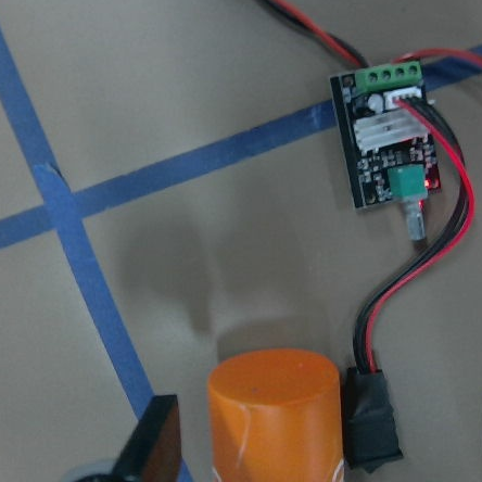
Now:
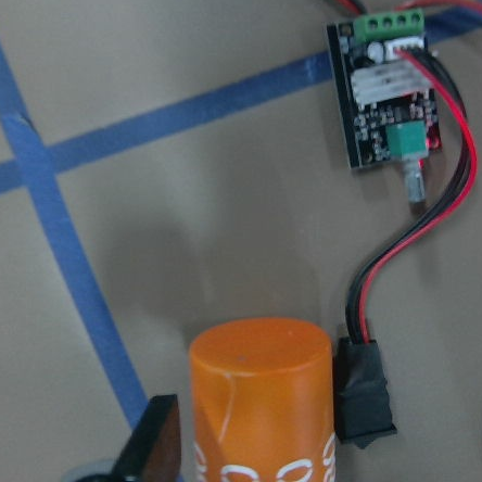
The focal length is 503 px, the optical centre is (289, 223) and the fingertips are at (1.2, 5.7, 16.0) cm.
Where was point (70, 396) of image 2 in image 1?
[96, 423]
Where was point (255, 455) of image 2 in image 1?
out of view
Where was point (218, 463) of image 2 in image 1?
out of view
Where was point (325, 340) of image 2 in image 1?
[333, 371]
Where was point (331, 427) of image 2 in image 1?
[340, 453]
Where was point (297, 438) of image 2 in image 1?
[308, 465]
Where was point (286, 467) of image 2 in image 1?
out of view
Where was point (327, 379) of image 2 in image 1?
[336, 408]
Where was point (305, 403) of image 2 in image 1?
[315, 432]
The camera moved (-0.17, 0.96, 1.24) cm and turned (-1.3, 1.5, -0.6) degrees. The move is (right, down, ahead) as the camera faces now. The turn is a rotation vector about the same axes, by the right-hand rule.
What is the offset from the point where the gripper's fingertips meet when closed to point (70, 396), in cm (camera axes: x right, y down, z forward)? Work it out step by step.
Match in image 1: (96, 423)
Lens distortion: small, but there's too little parallax to triangulate reliably
Depth by eye: about 18.3 cm
Right of the camera = (x - centre x) * depth / focal length = (70 - 289) * 18.3 / 503 = -8.0 cm
Down from the camera = (y - centre y) * depth / focal length = (396 - 223) * 18.3 / 503 = 6.3 cm
Offset = (right, down, depth) - fingertips = (-8.0, 6.3, 18.3) - (1.2, 5.7, 16.0) = (-9.2, 0.6, 2.3) cm
Between the fingers? no
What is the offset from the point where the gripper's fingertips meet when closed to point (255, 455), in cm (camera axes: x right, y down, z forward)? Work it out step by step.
Match in image 1: out of view, so can't triangulate
Depth by eye: about 14.7 cm
Right of the camera = (x - centre x) * depth / focal length = (255 - 289) * 14.7 / 503 = -1.0 cm
Down from the camera = (y - centre y) * depth / focal length = (455 - 223) * 14.7 / 503 = 6.8 cm
Offset = (right, down, depth) - fingertips = (-1.0, 6.8, 14.7) - (1.2, 5.7, 16.0) = (-2.2, 1.1, -1.3) cm
Between the fingers? maybe
